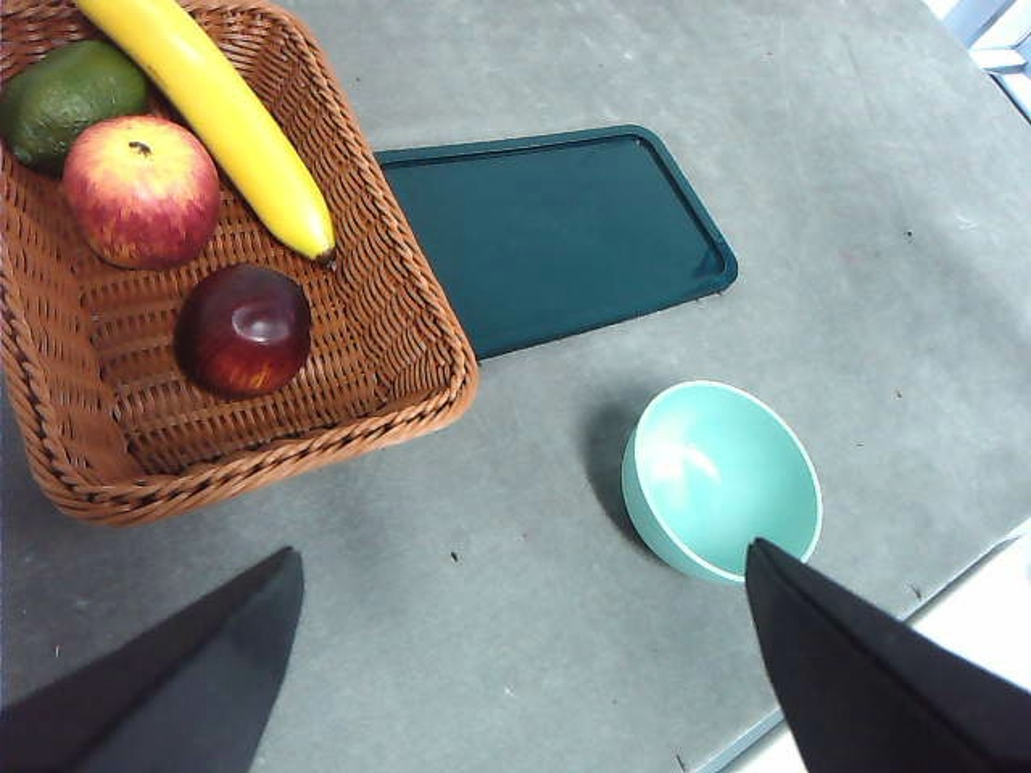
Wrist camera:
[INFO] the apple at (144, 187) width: 69 mm
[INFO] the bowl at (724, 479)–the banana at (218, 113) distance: 364 mm
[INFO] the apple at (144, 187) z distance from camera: 340 mm
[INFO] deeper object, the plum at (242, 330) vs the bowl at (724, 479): The bowl
